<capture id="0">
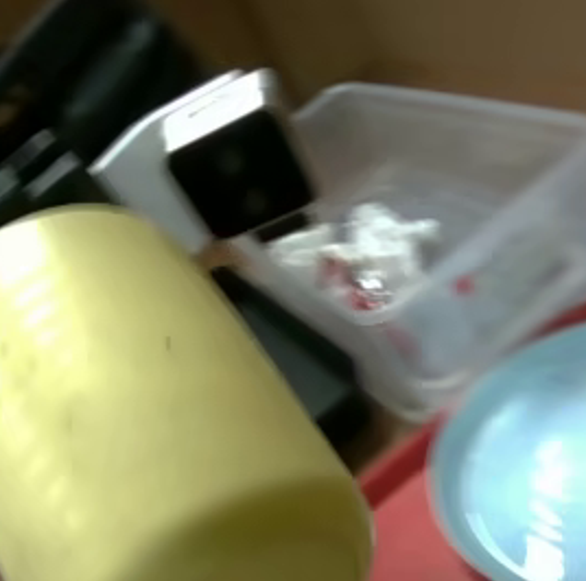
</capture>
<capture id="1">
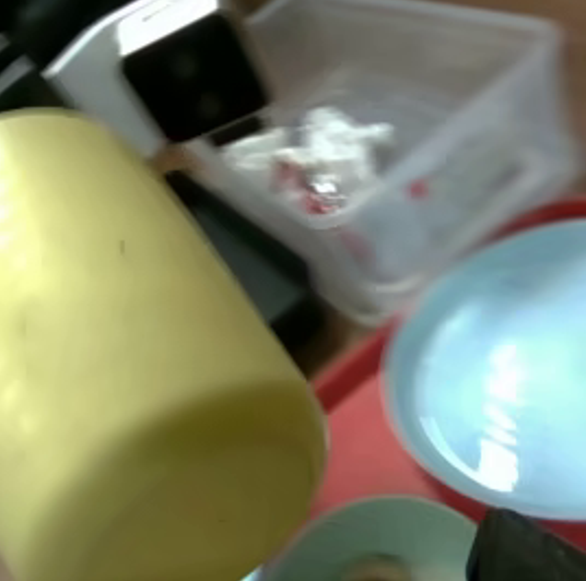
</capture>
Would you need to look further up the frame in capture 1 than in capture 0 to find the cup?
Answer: Yes.
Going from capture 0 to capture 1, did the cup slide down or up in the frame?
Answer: Up.
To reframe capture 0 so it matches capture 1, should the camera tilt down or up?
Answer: Down.
